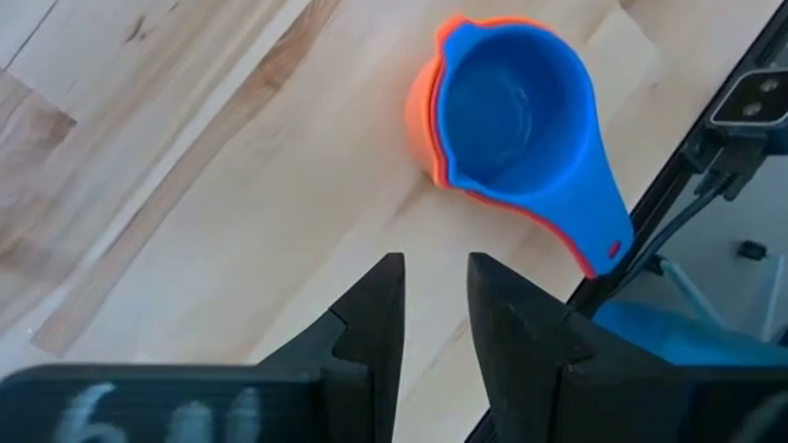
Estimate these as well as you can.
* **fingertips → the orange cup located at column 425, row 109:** 10.0 centimeters
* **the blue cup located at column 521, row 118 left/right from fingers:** 5.4 centimeters to the right
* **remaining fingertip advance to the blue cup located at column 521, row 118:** 14.6 centimeters
